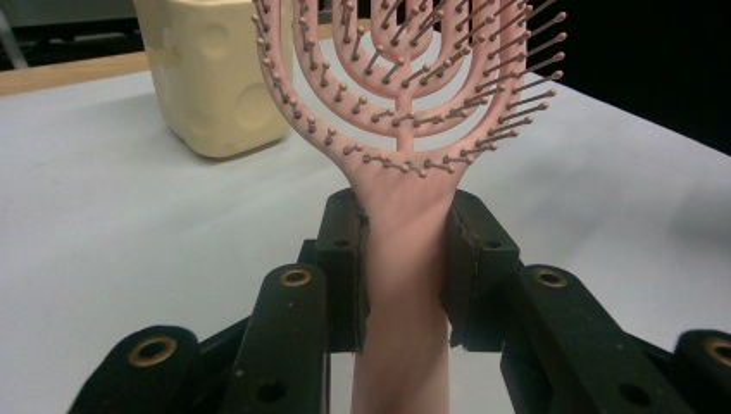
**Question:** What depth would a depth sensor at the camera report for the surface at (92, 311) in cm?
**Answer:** 18.1

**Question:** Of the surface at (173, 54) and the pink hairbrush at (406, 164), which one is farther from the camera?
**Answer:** surface at (173, 54)

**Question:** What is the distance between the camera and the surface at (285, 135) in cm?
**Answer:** 31.6

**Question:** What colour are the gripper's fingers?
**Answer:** The gripper's fingers are black.

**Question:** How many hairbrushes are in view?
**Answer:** There is one hairbrush.

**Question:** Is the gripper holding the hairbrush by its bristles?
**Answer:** No, the gripper is holding it by the handle.

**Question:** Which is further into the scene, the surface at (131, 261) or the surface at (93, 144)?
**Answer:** surface at (93, 144)

